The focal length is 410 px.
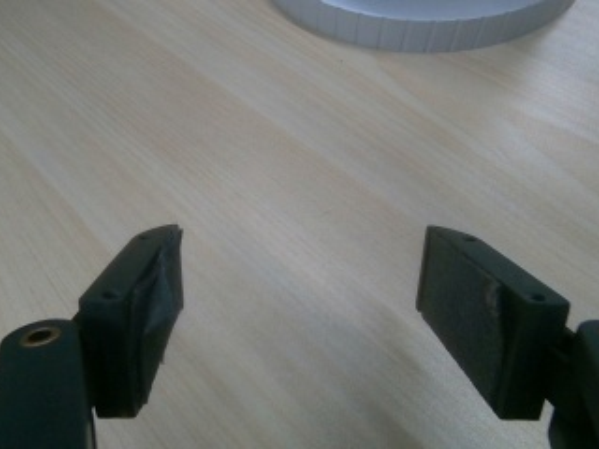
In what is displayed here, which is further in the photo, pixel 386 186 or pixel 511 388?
pixel 386 186

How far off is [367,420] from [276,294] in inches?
1.83

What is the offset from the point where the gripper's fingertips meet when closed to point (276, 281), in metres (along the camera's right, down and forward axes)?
(-0.007, 0.011, 0.026)

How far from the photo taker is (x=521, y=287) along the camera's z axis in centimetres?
7.4

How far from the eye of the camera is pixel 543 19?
189mm

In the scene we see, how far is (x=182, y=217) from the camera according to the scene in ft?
0.494

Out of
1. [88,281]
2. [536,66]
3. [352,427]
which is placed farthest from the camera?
[536,66]

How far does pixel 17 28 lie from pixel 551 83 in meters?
0.259

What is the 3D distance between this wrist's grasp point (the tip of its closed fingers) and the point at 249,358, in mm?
40

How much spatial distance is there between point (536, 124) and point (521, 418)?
12.8cm

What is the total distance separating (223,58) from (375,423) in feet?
0.532

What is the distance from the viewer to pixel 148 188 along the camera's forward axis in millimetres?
157

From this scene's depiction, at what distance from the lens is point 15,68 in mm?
189

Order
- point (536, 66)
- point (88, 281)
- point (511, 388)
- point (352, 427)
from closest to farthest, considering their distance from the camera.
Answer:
point (511, 388), point (352, 427), point (88, 281), point (536, 66)

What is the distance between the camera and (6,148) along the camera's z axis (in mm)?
167

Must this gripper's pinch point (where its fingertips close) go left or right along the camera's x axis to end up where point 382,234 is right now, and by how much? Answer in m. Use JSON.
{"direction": "right", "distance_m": 0.030}

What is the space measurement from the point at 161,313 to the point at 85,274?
3.03 inches

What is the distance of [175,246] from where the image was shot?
94mm

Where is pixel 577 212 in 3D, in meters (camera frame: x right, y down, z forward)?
(0.096, -0.004, 0.150)

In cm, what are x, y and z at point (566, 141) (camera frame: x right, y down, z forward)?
(10.1, -3.2, 16.4)

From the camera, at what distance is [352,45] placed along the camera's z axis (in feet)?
0.620

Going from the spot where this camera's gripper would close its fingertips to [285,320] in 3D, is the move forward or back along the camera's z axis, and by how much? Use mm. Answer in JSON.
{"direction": "forward", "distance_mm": 20}

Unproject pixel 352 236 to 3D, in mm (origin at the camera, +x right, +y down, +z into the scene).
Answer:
(18, 4, 146)

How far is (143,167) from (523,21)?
173 millimetres

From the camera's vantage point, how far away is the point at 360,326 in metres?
0.132

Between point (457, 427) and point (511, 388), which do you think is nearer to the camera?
point (511, 388)
